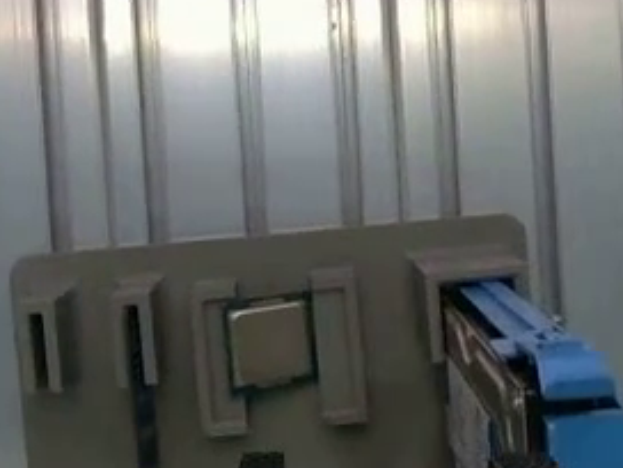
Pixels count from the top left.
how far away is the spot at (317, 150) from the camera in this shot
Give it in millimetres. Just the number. 372
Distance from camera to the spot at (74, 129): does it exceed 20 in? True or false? False.
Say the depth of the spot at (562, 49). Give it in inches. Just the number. 14.5
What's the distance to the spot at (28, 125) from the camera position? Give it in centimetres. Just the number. 37.0
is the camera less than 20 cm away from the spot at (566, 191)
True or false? False.
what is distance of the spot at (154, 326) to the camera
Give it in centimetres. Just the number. 35.2
